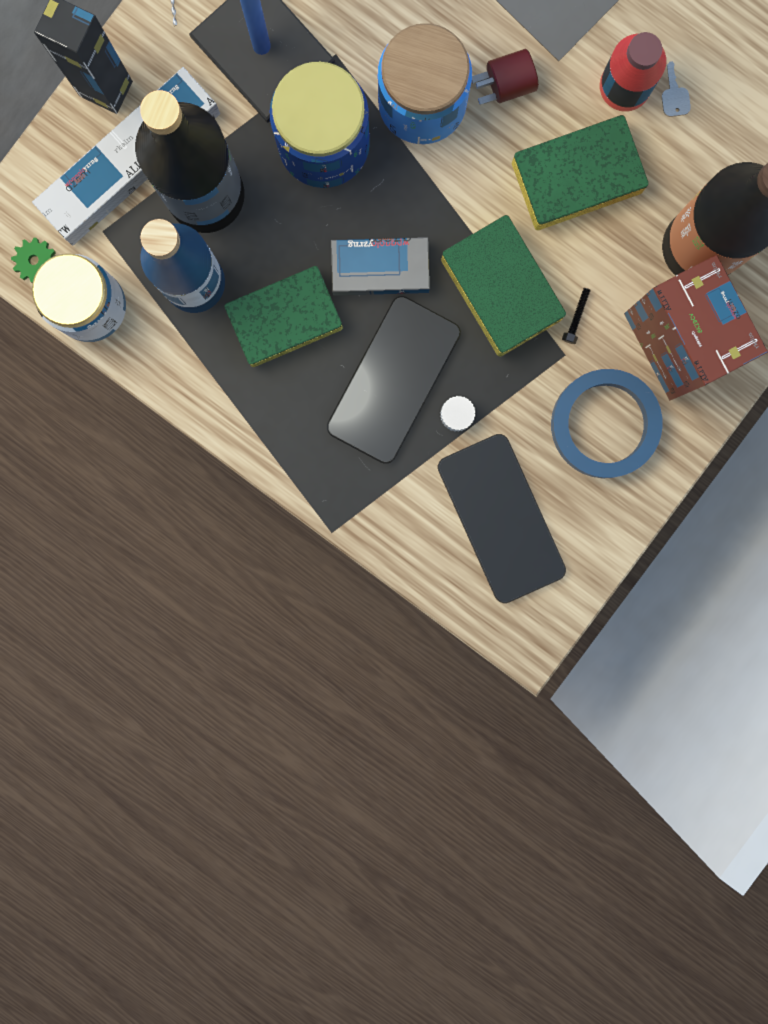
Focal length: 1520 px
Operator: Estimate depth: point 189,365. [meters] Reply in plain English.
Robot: Approximately 1.48 m.
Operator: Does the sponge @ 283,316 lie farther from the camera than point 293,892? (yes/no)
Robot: no
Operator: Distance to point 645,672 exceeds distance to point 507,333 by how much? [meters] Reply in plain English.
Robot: My estimate is 0.22 m.
